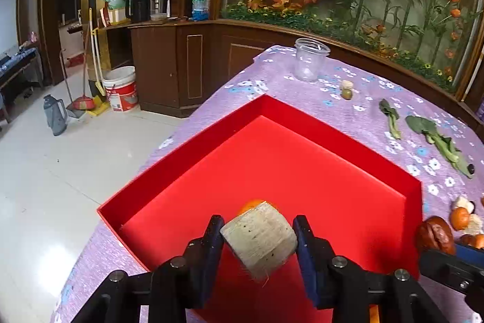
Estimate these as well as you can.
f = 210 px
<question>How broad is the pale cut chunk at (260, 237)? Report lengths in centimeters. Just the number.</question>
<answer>3.0</answer>
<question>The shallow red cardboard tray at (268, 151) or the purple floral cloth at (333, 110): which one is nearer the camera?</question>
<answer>shallow red cardboard tray</answer>
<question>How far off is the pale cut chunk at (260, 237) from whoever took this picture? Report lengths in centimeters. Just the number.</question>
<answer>9.8</answer>
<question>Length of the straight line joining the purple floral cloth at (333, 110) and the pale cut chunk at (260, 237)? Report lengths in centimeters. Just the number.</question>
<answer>32.3</answer>
